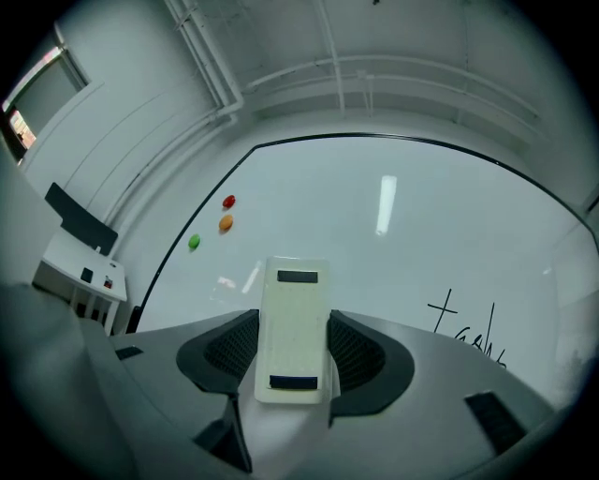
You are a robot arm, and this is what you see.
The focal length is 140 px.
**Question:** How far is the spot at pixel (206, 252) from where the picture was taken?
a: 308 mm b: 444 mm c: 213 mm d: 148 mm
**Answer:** c

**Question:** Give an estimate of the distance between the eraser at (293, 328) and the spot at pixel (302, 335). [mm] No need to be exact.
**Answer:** 8 mm

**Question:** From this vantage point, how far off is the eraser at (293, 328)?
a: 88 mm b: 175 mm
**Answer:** a

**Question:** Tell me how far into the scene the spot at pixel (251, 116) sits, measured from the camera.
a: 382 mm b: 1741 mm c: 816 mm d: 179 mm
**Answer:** b

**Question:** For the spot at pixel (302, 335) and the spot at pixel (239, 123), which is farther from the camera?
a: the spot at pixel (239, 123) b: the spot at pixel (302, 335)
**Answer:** a

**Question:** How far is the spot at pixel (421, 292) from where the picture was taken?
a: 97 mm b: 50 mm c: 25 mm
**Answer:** a

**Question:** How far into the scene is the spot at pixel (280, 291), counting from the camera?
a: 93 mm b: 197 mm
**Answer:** a

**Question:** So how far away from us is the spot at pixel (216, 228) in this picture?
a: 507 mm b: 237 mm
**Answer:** b

